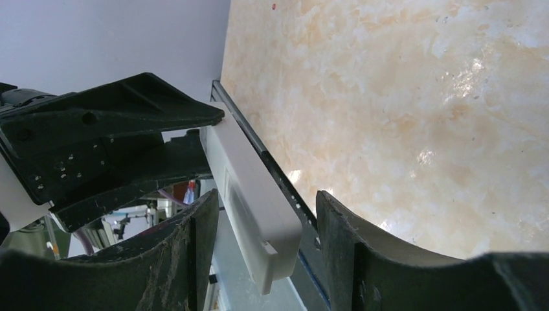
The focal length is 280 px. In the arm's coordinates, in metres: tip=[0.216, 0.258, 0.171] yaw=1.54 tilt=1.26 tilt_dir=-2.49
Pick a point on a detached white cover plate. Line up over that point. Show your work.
Detached white cover plate: at (265, 223)
Where the gripper would land: (267, 196)
Gap right in the image ~ 0.031 m
Gap up in the image ~ -0.006 m
Image right, in the arm's axes = (cos(yaw), sin(yaw)) = (cos(1.54), sin(1.54)) = (0.031, 1.000)
Image up, in the arm's axes = (-sin(yaw), cos(yaw)) = (-1.000, 0.031)
Move = gap right * image right + gap up * image up = 0.031 * (0.031, 1.000) + (-0.006) * (-1.000, 0.031) = (0.007, 0.031) m
Goal = tip + move = (0.216, 0.258) + (0.007, 0.031) = (0.223, 0.289) m
Length of the move = sqrt(0.007**2 + 0.031**2) = 0.032 m
Lined up already (within 0.02 m)? 0.032 >= 0.02, so no
